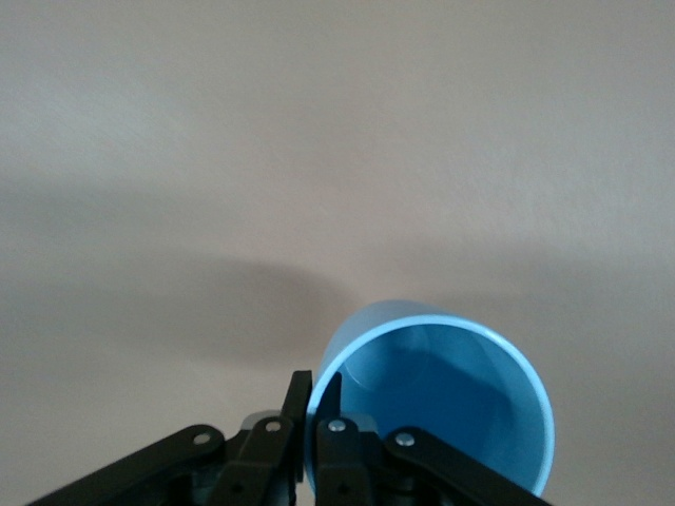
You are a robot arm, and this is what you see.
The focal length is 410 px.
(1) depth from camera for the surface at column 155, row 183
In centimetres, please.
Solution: It's roughly 27.7 cm from the lens.
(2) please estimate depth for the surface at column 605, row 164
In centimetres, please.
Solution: 28.7 cm.
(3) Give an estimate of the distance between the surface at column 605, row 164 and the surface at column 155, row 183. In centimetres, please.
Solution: About 31.5 cm, straight-line.
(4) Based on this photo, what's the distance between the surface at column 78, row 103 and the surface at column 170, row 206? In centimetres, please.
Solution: I'd say 8.8 cm.
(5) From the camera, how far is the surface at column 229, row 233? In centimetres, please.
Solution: Somewhere near 28.3 cm.
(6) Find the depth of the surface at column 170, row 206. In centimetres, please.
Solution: The surface at column 170, row 206 sits about 27.9 cm away.
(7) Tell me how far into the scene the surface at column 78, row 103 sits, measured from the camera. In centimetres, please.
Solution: 26.7 cm from the camera.
